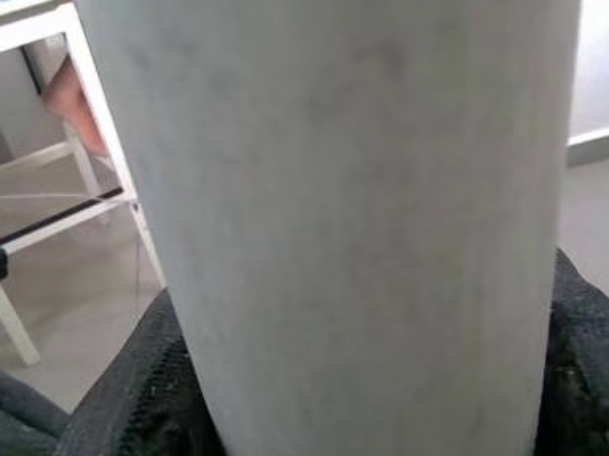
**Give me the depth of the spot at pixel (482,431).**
About 5.9 cm from the camera.

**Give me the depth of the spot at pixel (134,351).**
About 7.1 cm from the camera.

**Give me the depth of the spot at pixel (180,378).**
About 6.7 cm from the camera.

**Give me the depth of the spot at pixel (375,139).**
About 4.8 cm from the camera.

